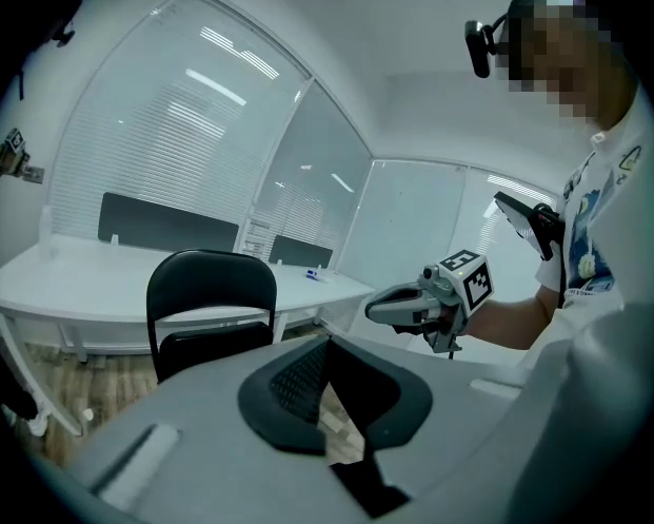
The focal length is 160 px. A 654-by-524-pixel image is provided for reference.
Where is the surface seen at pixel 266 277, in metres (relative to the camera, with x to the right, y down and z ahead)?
(-0.235, 0.062, 0.598)

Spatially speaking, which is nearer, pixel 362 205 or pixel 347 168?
pixel 347 168

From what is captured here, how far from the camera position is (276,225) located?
3.949 feet

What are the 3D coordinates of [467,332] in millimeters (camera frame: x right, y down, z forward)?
(233, 118, 202)

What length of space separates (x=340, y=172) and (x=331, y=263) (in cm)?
103.3

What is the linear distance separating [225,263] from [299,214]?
974mm

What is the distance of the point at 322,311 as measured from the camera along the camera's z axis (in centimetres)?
208.7

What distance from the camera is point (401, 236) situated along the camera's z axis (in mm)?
1595

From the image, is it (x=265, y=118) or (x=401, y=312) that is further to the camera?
(x=265, y=118)

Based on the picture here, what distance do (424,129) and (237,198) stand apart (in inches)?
88.94

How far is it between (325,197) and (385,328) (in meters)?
1.508

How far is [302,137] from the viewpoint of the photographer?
109.9 centimetres

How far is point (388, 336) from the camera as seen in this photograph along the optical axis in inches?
61.69

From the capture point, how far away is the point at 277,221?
3.950ft

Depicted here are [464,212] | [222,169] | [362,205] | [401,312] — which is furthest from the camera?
[362,205]

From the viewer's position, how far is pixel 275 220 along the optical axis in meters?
1.184

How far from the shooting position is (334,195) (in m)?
1.594

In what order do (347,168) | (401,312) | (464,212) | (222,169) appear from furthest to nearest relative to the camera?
(347,168) > (464,212) > (222,169) > (401,312)

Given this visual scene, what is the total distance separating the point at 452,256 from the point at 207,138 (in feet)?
3.984

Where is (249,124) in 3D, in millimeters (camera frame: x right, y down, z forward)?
(-508, -895, 779)

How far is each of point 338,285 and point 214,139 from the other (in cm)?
140.7

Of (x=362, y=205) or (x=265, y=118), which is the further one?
(x=362, y=205)

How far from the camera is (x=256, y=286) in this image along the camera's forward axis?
57.0 cm
